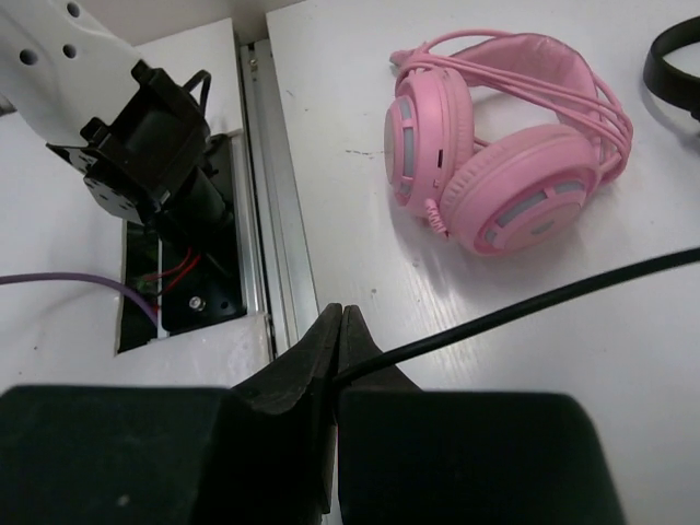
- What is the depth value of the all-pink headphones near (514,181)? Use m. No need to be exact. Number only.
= 0.25
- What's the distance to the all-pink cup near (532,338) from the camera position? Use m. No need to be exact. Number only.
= No all-pink cup in this image.
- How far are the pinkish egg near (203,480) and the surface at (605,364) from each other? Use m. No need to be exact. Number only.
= No pinkish egg in view.
